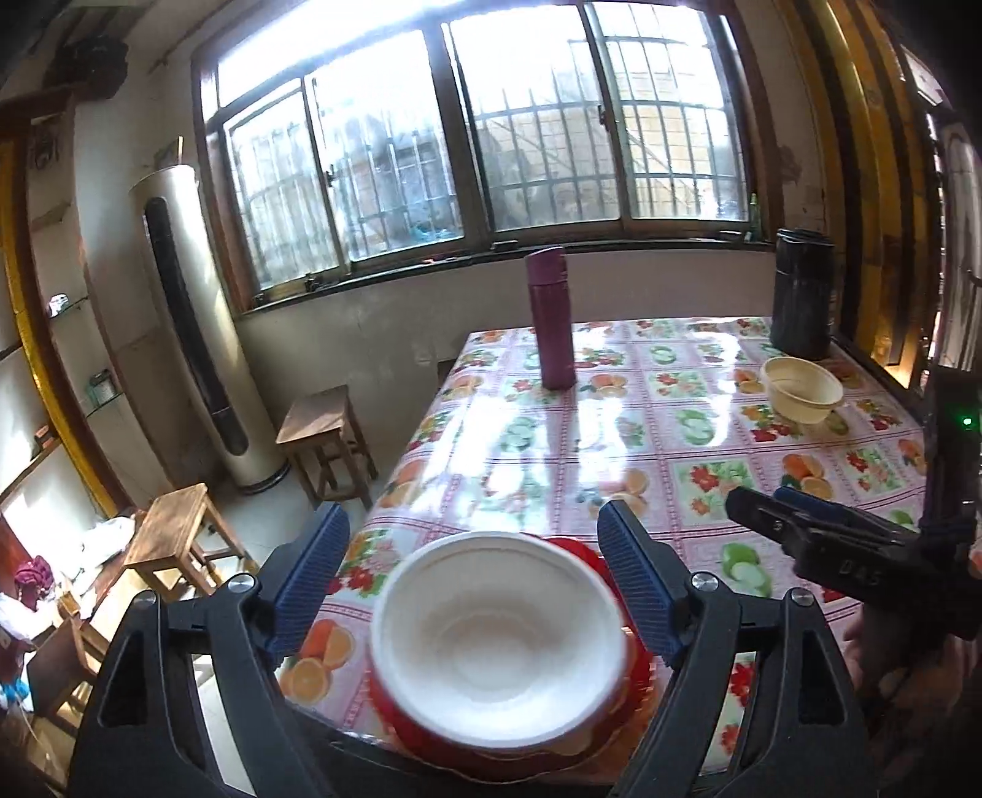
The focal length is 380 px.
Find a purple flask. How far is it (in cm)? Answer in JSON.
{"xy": [547, 267], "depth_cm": 50.4}
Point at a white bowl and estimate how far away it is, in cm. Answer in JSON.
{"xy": [499, 644], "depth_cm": 24.0}
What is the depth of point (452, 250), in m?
1.514
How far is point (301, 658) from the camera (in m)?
0.246
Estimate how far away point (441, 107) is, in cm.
120.4
